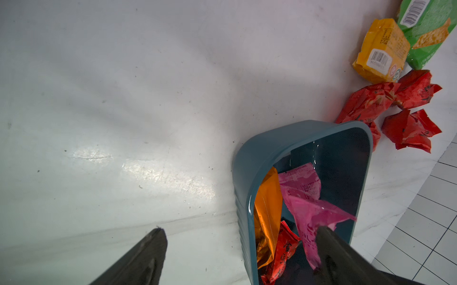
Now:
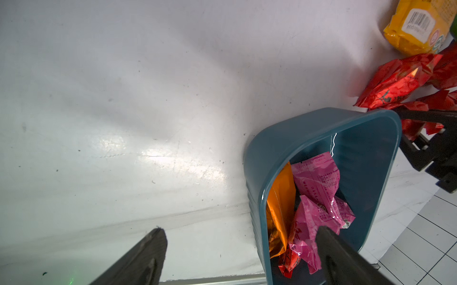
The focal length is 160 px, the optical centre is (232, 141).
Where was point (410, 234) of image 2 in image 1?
[390, 246]
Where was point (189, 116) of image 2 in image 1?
[181, 122]
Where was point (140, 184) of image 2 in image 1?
[126, 188]
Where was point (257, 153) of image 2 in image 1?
[245, 159]
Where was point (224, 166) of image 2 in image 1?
[213, 172]
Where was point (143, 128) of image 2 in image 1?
[134, 131]
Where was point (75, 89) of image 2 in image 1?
[69, 89]
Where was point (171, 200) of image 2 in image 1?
[157, 206]
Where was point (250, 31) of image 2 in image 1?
[240, 48]
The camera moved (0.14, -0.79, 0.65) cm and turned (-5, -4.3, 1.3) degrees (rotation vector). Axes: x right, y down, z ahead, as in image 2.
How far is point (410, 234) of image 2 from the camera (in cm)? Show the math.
Same point in image 1: (390, 246)
Lens distortion: small, but non-square pixels can throw off triangulation
Depth ≈ 56.3 cm
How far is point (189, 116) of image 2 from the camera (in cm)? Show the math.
Same point in image 1: (181, 122)
Lens distortion: small
Corrected for the turn = (181, 122) rotated by (5, 4.3, -1.3) degrees = (193, 109)
Disparity in y = 109 − 116 = -7 px, too small to triangulate
Depth ≈ 13.9 cm
